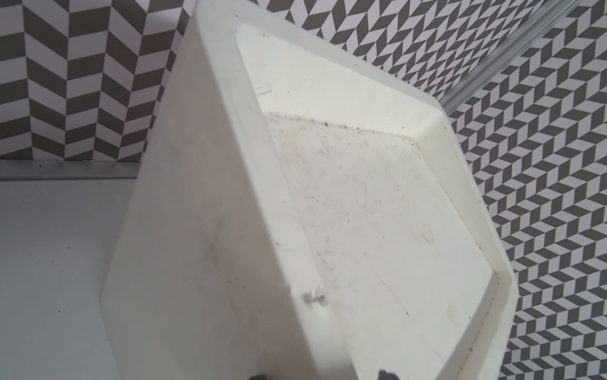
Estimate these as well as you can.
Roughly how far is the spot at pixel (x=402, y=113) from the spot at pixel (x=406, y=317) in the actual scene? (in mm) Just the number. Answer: 161
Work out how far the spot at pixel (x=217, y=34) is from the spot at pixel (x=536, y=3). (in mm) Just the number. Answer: 693
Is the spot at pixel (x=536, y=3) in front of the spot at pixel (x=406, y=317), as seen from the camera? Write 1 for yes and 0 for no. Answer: 0
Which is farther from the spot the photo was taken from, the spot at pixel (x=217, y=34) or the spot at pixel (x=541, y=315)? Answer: spot at pixel (x=541, y=315)
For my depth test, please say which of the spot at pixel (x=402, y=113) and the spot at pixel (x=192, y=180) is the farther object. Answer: spot at pixel (x=402, y=113)
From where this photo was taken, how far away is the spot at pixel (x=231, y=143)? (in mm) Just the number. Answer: 97
